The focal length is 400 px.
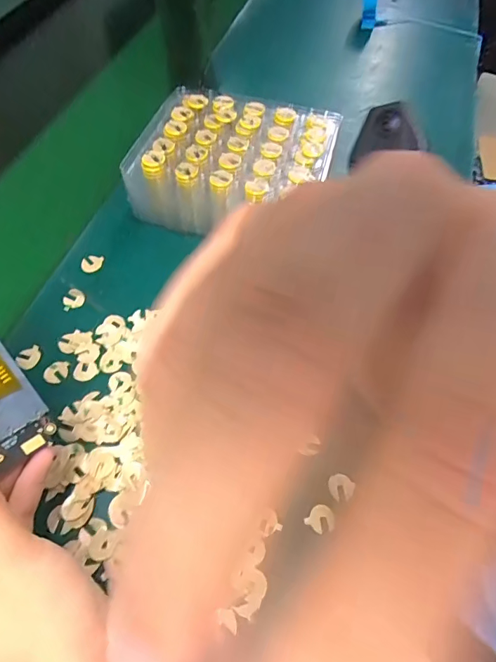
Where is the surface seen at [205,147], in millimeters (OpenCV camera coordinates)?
(-38, -166, 361)

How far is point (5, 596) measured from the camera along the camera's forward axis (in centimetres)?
15.1

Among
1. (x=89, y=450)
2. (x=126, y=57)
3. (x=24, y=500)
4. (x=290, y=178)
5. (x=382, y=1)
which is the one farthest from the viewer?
(x=382, y=1)

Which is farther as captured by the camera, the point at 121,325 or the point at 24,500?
the point at 121,325

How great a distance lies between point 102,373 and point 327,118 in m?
0.32

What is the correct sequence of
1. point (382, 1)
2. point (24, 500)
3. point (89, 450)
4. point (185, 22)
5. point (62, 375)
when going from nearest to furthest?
point (24, 500), point (89, 450), point (62, 375), point (185, 22), point (382, 1)

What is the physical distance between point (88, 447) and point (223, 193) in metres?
0.23

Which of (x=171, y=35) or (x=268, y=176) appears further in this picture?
(x=171, y=35)

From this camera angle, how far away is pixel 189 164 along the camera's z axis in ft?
1.15

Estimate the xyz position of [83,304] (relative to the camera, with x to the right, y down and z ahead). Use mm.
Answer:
(-141, -23, 343)

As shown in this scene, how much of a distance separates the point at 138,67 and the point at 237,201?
34.0cm

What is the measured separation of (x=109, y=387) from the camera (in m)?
0.31

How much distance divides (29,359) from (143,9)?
42.3 centimetres

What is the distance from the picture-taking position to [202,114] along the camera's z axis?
0.39 m

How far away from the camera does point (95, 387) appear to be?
30.6 cm

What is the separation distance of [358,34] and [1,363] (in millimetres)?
673

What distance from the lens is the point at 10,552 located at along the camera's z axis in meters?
0.16

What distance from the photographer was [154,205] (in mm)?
364

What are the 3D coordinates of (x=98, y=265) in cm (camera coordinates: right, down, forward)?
(-13.7, -5.9, 36.5)

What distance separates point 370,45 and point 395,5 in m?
0.12

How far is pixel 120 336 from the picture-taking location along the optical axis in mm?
326

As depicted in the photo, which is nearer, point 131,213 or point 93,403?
point 93,403

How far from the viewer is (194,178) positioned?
34.1 cm
